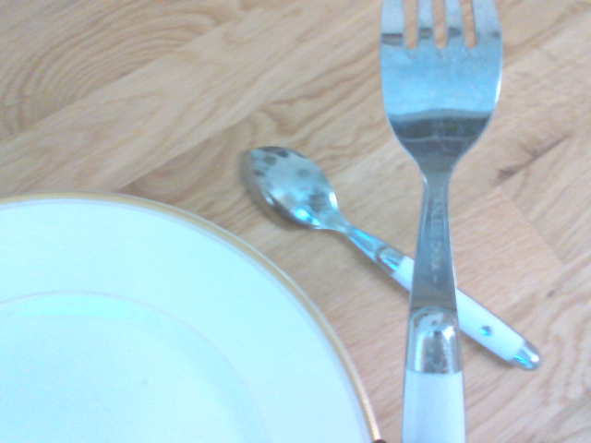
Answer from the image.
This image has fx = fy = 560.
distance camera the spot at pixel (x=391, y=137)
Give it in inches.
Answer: 11.5 inches
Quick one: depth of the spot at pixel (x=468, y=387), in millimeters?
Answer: 259 millimeters
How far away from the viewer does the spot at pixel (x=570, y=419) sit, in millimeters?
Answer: 260 millimeters
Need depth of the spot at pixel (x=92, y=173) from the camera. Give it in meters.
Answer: 0.269 meters
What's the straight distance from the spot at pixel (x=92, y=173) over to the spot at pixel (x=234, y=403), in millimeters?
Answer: 126 millimeters
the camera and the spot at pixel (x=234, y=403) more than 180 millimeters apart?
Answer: yes
